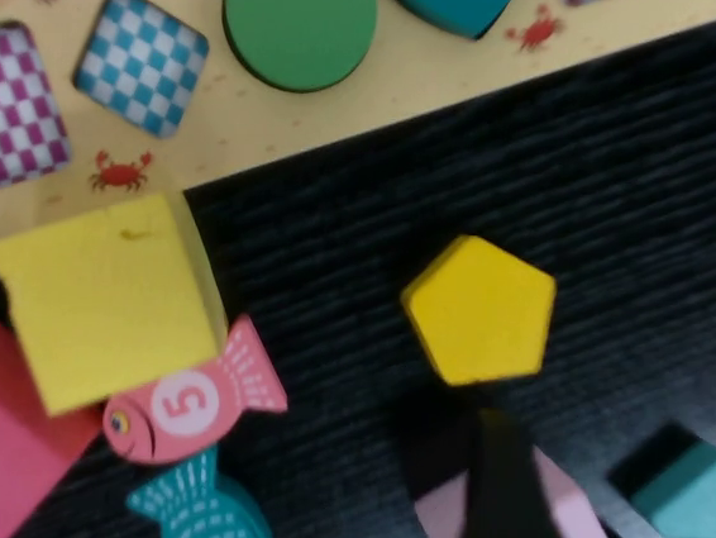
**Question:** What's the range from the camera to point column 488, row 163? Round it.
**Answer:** I'd say 0.19 m.

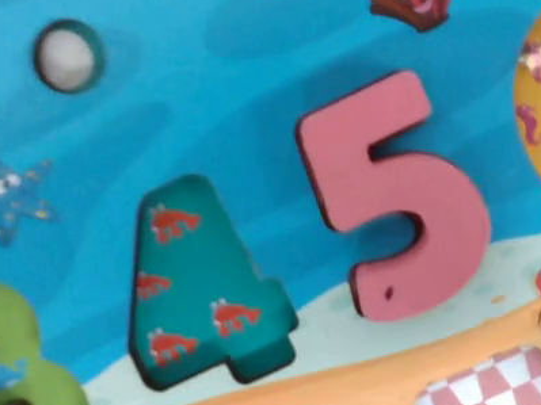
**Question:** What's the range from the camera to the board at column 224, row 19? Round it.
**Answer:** I'd say 0.14 m.

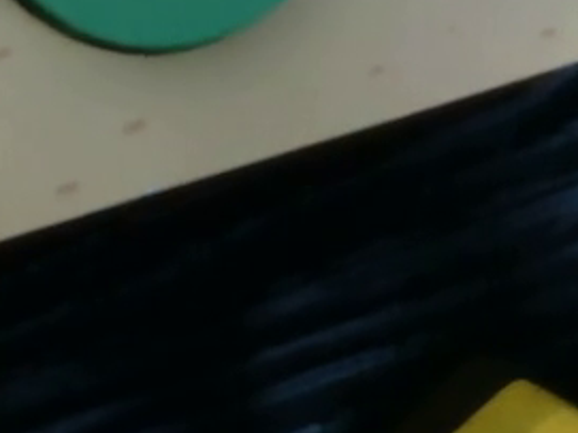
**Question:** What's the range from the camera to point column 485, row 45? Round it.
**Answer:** I'd say 0.13 m.

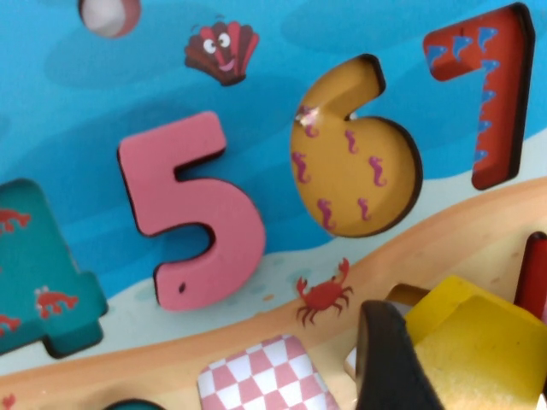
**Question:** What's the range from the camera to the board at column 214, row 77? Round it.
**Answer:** I'd say 0.11 m.

